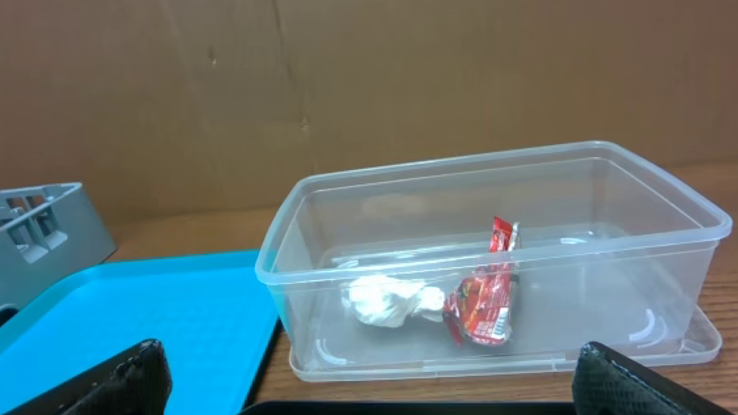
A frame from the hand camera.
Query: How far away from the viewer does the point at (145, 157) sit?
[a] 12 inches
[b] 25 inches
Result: b
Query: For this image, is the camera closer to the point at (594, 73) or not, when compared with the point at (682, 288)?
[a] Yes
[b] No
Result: b
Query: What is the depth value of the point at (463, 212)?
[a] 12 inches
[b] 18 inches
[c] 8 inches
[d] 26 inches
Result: b
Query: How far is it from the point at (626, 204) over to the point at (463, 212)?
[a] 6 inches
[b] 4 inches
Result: a
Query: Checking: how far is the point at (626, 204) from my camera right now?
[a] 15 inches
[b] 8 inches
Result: a
